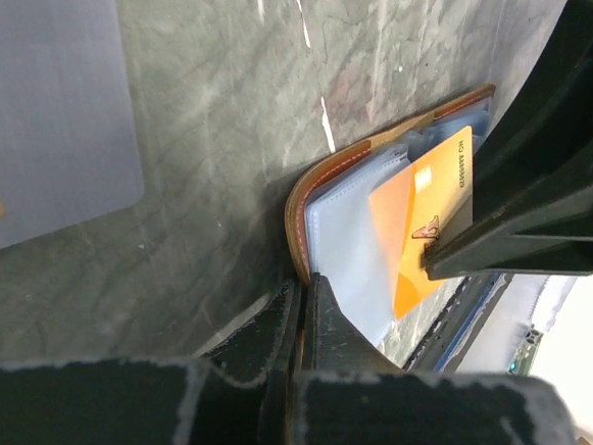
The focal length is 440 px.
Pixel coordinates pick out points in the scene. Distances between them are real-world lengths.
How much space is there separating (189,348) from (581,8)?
0.189m

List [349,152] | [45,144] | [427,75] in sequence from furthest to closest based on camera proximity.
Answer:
[427,75] > [349,152] > [45,144]

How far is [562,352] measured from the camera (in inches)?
62.32

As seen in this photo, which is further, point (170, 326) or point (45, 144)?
point (170, 326)

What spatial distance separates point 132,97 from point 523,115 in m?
0.161

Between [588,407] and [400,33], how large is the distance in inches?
86.85

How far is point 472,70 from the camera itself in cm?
21.0

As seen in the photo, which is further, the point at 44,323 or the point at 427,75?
the point at 427,75

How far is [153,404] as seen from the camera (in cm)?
3.2

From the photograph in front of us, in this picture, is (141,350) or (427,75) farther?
(427,75)

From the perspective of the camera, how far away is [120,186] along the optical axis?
0.080 metres

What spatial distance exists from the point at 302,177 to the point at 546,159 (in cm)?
12.8

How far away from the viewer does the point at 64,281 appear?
0.098m

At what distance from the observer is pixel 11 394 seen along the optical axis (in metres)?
0.033

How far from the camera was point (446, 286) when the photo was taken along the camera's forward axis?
1.002 ft

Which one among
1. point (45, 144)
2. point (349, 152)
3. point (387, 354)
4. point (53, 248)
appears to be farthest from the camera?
point (387, 354)

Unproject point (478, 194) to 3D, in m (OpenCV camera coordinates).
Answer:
(0.084, -0.013, 0.198)

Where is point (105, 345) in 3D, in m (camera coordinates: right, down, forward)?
(-0.047, 0.030, 0.111)

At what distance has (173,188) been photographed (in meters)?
0.110

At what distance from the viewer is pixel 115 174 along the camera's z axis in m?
0.079

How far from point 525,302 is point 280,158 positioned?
2.014 feet

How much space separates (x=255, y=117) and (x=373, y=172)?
2.00 inches

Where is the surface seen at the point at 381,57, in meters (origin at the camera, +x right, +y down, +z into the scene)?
(0.030, -0.057, 0.152)
